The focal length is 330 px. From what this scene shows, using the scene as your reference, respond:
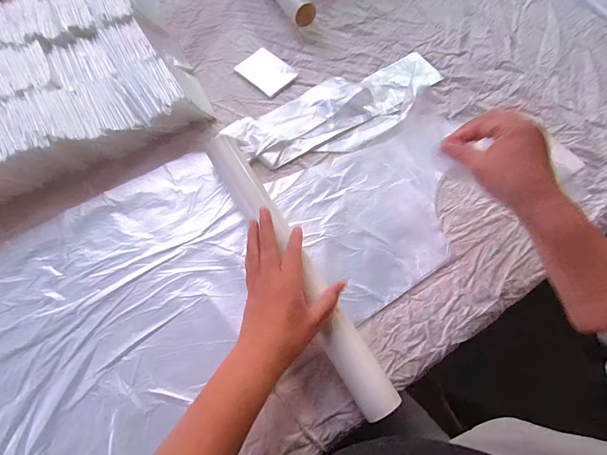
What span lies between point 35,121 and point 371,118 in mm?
429

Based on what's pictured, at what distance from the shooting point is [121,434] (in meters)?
0.319

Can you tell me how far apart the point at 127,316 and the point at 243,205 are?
176 millimetres

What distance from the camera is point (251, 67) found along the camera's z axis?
1.694ft

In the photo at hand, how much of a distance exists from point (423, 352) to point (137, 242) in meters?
0.357

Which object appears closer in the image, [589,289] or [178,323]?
[589,289]

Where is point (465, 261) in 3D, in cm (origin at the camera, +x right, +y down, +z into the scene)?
(19.8, 4.1, 40.5)

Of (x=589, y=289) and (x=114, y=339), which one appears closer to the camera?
(x=589, y=289)

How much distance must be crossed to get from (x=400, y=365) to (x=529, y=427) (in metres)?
0.132

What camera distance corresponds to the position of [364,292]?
383 mm

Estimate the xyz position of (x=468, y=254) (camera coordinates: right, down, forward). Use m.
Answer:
(0.205, 0.034, 0.409)

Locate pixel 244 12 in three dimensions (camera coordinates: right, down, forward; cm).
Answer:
(-10.2, -37.3, 57.3)

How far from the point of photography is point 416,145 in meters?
0.464

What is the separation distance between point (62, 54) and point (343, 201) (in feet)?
1.418

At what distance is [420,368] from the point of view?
0.362 metres

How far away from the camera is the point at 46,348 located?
34.8cm

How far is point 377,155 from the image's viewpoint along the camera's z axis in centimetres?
46.0

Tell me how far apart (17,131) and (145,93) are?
5.84 inches

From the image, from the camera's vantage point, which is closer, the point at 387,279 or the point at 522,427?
the point at 522,427

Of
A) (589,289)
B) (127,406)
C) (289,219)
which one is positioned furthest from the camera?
(289,219)

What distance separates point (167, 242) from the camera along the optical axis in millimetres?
401

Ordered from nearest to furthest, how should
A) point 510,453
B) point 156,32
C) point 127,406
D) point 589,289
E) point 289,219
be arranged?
point 510,453, point 589,289, point 127,406, point 289,219, point 156,32

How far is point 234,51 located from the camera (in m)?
0.537
